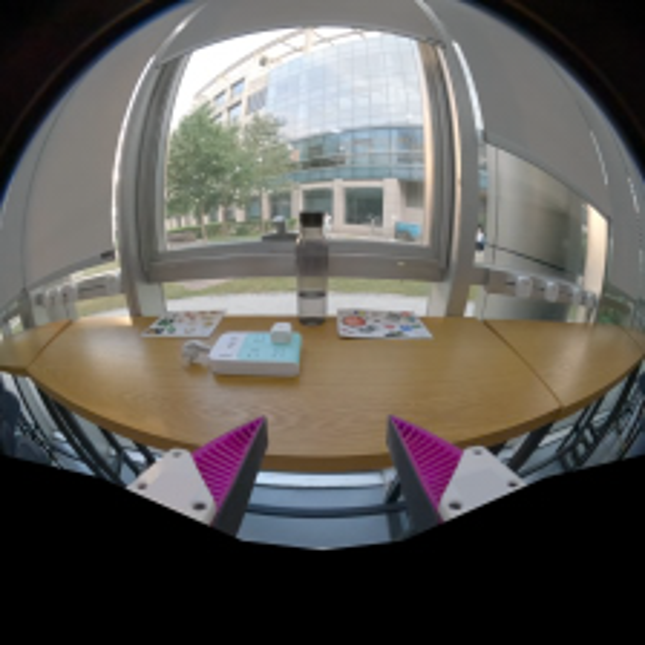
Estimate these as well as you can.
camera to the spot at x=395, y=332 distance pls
55cm

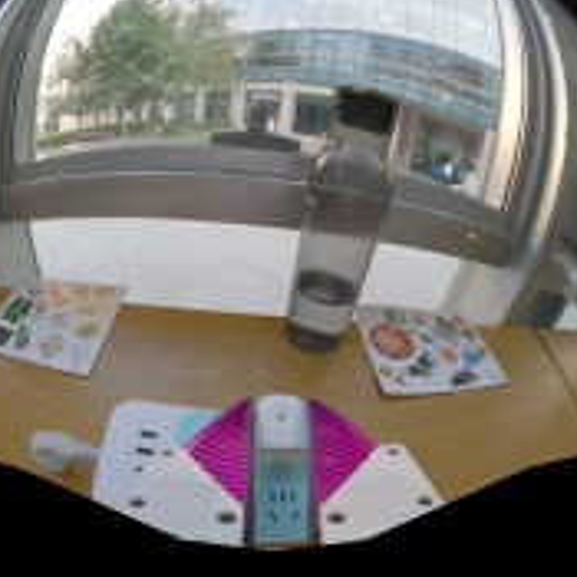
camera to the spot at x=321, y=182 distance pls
21cm

